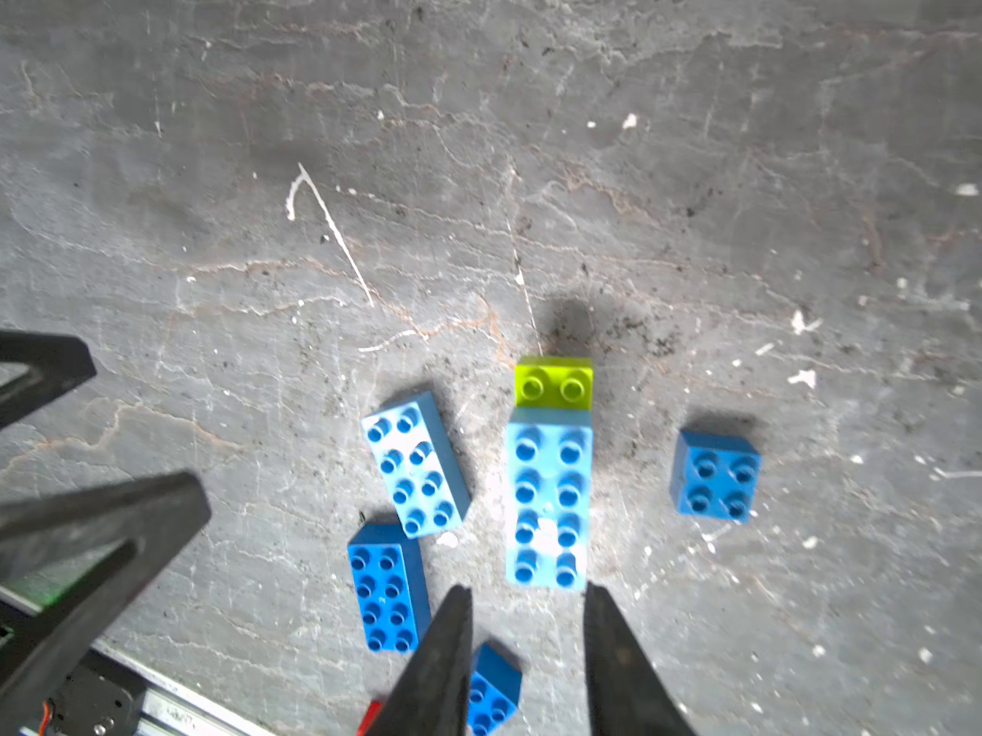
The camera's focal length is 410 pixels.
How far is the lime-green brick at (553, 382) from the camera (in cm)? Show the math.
True span ~ 3.1 cm
Opposite edges: (514, 381), (592, 384)
Span in pixels = sqrt((592 - 514)**2 + (384 - 381)**2) = 78 px
Distance from the camera = focal length * true span / span in pixels = 410 * 3.1 / 78 = 16.3 cm
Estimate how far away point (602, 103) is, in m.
0.176
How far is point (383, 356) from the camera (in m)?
0.214
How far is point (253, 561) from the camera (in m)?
0.255
